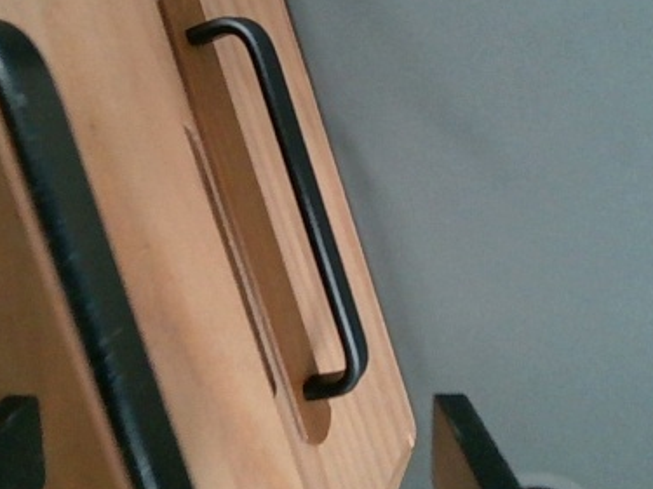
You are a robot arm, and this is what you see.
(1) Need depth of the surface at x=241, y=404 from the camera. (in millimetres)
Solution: 261
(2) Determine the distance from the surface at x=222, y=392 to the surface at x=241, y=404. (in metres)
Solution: 0.014
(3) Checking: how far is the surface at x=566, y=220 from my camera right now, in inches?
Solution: 14.9
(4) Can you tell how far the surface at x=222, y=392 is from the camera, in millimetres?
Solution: 250
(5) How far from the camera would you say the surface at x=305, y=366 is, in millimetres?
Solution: 313
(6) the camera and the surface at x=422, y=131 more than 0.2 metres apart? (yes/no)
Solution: yes
